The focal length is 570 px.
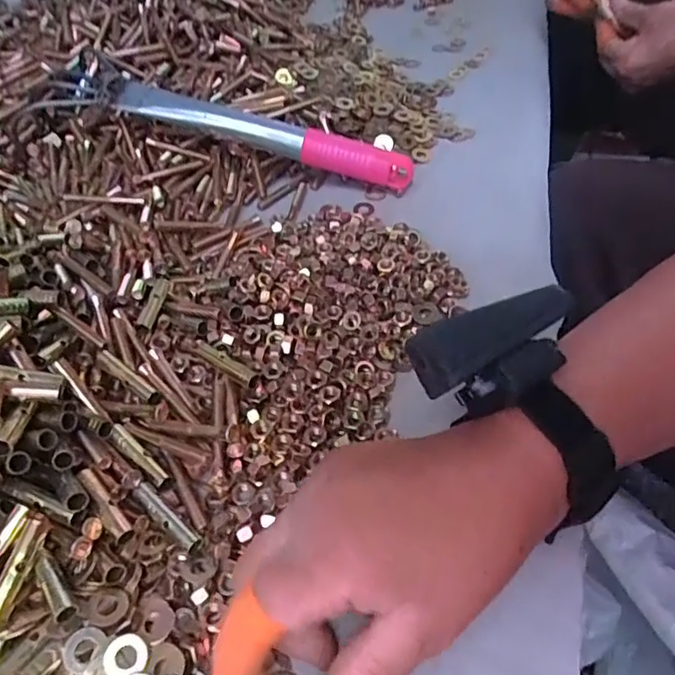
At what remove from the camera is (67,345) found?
0.322 metres

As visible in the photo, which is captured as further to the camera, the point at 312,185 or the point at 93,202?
the point at 312,185

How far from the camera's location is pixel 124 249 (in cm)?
38.1

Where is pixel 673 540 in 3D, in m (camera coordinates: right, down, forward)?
(0.213, 0.129, 0.358)

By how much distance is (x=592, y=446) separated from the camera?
225 millimetres

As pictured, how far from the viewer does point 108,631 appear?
23.1cm

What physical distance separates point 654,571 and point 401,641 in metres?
0.214

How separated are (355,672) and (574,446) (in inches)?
4.70

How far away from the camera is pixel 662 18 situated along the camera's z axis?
1.616 ft

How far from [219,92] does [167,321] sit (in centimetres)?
23.9

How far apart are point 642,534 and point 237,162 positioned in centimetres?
39.5

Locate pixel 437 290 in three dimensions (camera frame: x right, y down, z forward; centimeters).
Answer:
(6.3, -3.0, 35.9)

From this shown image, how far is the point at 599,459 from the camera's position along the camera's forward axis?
224 mm

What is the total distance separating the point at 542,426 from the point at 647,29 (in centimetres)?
45.2

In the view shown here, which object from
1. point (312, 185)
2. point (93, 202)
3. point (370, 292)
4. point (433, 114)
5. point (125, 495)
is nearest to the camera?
point (125, 495)

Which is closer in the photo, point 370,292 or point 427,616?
point 427,616

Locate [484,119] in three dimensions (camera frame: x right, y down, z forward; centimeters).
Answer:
(12.6, -18.8, 48.6)

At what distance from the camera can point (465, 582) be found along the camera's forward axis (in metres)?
0.200

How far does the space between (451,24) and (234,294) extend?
16.44 inches

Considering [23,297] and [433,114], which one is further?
[433,114]

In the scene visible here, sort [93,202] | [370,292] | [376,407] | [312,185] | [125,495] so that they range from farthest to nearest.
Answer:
1. [312,185]
2. [93,202]
3. [370,292]
4. [376,407]
5. [125,495]

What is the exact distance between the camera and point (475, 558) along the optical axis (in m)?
0.202

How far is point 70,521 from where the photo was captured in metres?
0.254
